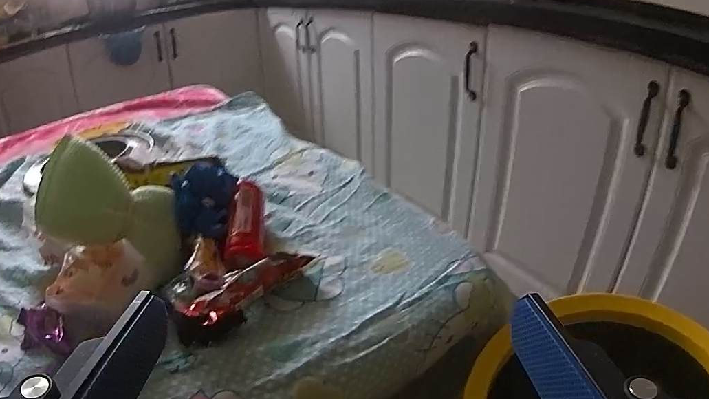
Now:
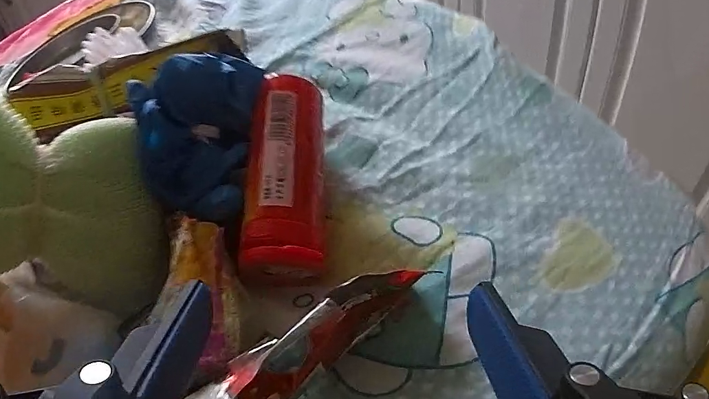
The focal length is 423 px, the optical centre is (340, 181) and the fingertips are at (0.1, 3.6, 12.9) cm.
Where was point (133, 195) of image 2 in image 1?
[171, 225]
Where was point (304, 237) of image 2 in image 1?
[255, 245]
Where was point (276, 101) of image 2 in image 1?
[244, 191]
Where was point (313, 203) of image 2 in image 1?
[260, 234]
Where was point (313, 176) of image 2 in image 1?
[260, 223]
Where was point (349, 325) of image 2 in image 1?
[276, 272]
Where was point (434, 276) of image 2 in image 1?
[315, 269]
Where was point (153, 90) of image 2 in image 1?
[185, 177]
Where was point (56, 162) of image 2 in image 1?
[139, 198]
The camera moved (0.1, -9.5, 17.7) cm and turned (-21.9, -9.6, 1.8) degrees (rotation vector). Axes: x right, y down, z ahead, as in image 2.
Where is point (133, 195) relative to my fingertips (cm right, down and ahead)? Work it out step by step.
Same point in image 1: (171, 225)
Lens distortion: large, but it has little effect on this depth
Corrected for the turn = (171, 225) rotated by (21.9, 9.6, -1.8) degrees = (244, 66)
Shift in y = 66 - 195 = -129 px
Pixels from centre = 66 - 181 = -115 px
Depth = (focal length × move down - pixels from centre × move ahead) / shift = (423 × (-9.5) - (-115) × 17.7) / (-129) = (-4018.5 - (-2035.5)) / (-129) = -1983 / (-129) = 15.4 cm
Right of the camera ≈ -8.3 cm
Down from the camera ≈ 0.6 cm
Offset = (right, down, depth) - fingertips = (-8.3, 0.6, 15.4) - (0.1, 3.6, 12.9) = (-8.4, -3.0, 2.5) cm
Between the fingers? no
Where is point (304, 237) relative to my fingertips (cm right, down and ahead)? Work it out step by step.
Same point in image 1: (255, 245)
Lens distortion: small
Corrected for the turn = (255, 245) rotated by (21.9, 9.6, -1.8) degrees = (327, 83)
Shift in y = 83 - 237 = -154 px
Pixels from centre = 83 - 181 = -98 px
Depth = (focal length × move down - pixels from centre × move ahead) / shift = (423 × (-9.5) - (-98) × 17.7) / (-154) = (-4018.5 - (-1734.6)) / (-154) = -2283.9 / (-154) = 14.8 cm
Right of the camera = (x - centre x) × depth / focal length = (304 - 340) × 14.8 / 423 = -1.3 cm
Down from the camera = (y - centre y) × depth / focal length = (237 - 181) × 14.8 / 423 = 2.0 cm
Offset = (right, down, depth) - fingertips = (-1.3, 2.0, 14.8) - (0.1, 3.6, 12.9) = (-1.4, -1.6, 1.9) cm
Between the fingers? no
